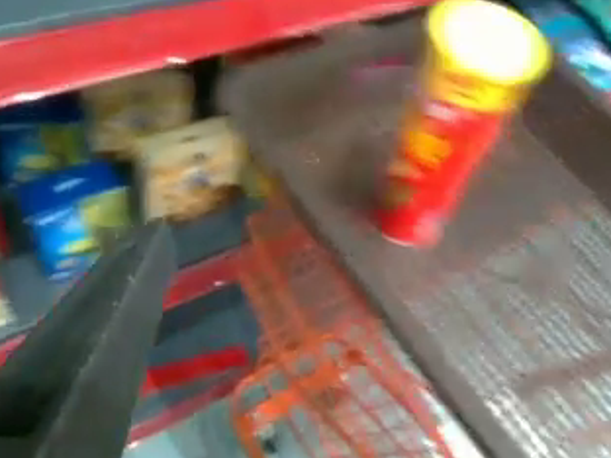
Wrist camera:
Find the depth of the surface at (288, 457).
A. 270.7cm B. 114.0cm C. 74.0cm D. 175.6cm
B

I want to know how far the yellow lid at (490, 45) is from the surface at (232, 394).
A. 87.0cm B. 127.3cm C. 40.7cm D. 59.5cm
A

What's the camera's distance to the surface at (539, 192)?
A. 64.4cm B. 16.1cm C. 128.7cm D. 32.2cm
A

